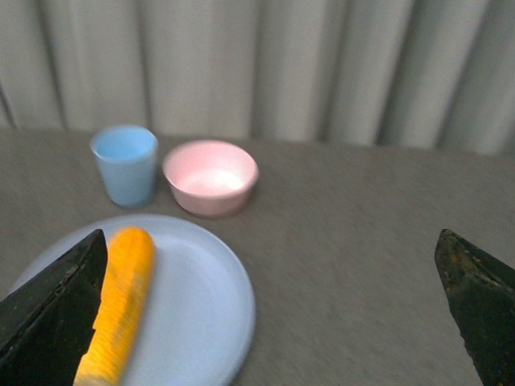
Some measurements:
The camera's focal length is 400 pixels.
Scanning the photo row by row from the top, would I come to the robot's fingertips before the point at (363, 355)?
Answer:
Yes.
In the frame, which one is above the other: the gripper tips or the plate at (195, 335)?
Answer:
The gripper tips appear above the plate at (195, 335) in the frame.
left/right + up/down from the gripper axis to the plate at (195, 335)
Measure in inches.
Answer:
You'd move 1.6 inches to the left and 10.4 inches down.
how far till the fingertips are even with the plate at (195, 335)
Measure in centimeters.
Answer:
Around 15.8 centimeters to go.
